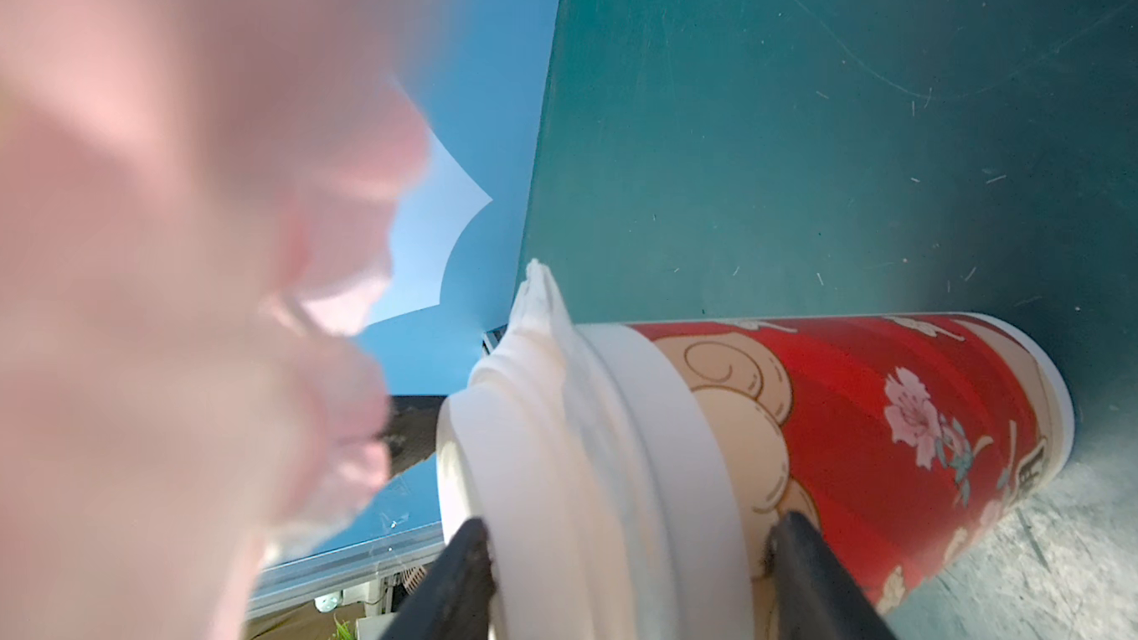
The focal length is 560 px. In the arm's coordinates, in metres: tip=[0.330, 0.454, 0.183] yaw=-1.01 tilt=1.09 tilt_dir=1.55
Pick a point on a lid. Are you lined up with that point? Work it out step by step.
Lid: pixel (598, 503)
Going straight down, the gripper lands at: (620, 570)
Error right in the image ≈ 0.006 m (measured in the arm's xy plane; from this camera angle, the point appears left of the landing spot)
Error up in the image ≈ 0.014 m
Image right, in the arm's axes = (cos(yaw), sin(yaw)) = (cos(-1.01), sin(-1.01)) = (0.532, -0.847)
Image up, in the arm's axes = (-sin(yaw), cos(yaw)) = (0.847, 0.532)
Move = error right * image right + error up * image up = 0.006 * (0.532, -0.847) + 0.014 * (0.847, 0.532) = (0.015, 0.002) m
New position = tip + move = (0.330, 0.454) + (0.015, 0.002) = (0.345, 0.456) m
Length of the move = sqrt(0.015^2 + 0.002^2) = 0.015 m
Lined up (within 0.02 m)? 0.015 < 0.02, so yes
